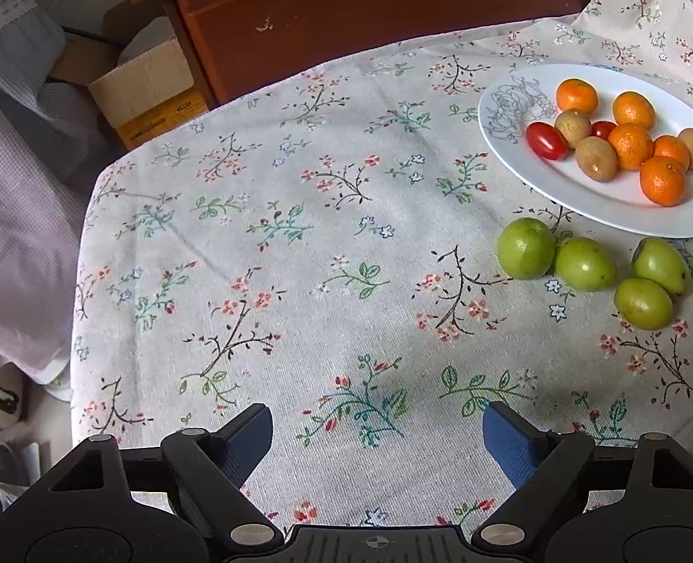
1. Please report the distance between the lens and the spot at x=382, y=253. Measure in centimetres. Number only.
23.6
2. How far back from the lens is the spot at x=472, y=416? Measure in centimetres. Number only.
17.4
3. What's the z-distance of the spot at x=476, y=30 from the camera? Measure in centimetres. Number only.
36.4
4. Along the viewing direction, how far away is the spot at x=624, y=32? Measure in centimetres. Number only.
33.5
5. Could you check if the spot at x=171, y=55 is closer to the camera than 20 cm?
No.
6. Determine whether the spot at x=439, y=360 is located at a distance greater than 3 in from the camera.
Yes.
